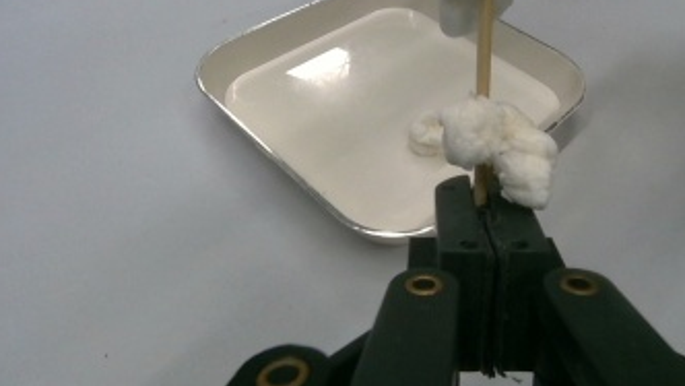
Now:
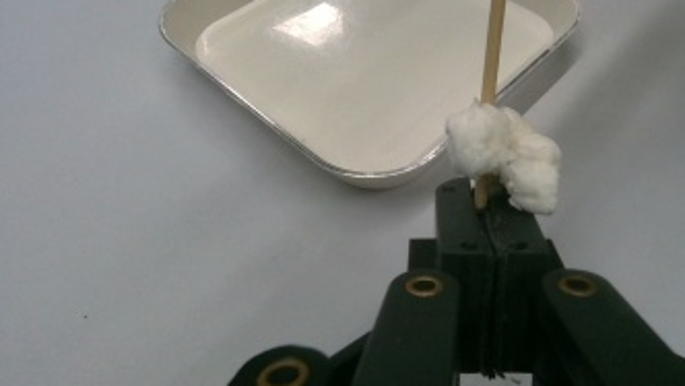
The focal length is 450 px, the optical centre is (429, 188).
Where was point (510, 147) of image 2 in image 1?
moved
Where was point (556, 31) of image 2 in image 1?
[563, 104]
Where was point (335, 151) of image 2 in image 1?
[352, 206]
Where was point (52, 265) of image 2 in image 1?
[74, 303]
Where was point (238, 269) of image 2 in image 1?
[253, 318]
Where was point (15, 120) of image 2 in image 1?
[50, 157]
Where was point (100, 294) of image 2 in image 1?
[118, 335]
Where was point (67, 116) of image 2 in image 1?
[99, 156]
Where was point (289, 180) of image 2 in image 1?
[308, 232]
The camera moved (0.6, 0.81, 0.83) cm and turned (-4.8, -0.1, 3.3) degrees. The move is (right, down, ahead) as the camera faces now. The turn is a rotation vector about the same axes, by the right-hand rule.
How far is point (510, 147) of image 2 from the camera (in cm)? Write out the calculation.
In image 1: it moved, so can't triangulate
Estimated depth: about 9.1 cm
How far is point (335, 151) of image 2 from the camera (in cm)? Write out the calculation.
In image 1: (352, 206)
Lens distortion: small
Without the rotation = (352, 206) rotated by (4.8, 0.1, -3.3) degrees = (353, 173)
Shift in y = 173 - 151 = 22 px
Pixels from centre = 173 - 188 = -15 px
Depth = (focal length * move down - pixels from centre * move ahead) / shift = (450 * 0.81 - (-15) * 0.83) / 22 = (364.5 - (-12.45)) / 22 = 376.95 / 22 = 17.1 cm
